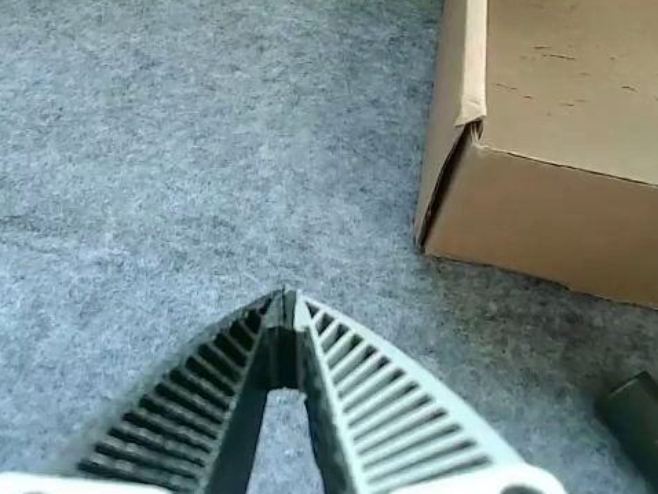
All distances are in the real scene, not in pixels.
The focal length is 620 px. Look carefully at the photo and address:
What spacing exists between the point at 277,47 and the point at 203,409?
0.568ft

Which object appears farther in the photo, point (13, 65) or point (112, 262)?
point (13, 65)

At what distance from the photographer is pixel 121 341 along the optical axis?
0.17 metres

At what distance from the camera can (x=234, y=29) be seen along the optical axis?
239 mm

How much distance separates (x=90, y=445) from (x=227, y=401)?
21 millimetres

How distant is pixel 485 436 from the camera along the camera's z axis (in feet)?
0.29

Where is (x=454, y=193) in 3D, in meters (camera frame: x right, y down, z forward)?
(0.033, -0.014, 0.164)

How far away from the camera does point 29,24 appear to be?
0.23 metres

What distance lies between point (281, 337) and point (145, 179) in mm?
102

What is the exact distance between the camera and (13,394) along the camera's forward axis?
0.17 metres

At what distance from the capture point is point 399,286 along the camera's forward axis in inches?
7.55

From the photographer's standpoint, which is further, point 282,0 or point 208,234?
point 282,0

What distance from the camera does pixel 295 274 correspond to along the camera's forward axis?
0.19m

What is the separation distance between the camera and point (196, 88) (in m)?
0.22

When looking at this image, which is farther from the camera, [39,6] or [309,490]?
[39,6]

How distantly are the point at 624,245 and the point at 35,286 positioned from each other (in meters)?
0.17

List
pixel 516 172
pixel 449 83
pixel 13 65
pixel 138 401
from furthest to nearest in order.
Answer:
pixel 13 65, pixel 449 83, pixel 516 172, pixel 138 401

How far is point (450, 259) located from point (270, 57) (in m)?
0.10

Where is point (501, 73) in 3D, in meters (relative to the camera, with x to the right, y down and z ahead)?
(0.065, -0.066, 0.235)

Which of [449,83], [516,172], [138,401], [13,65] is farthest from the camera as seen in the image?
[13,65]

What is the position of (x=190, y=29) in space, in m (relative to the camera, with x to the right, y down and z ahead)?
(-0.054, -0.084, 0.237)

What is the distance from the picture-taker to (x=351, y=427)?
0.09 meters

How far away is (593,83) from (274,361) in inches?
7.06
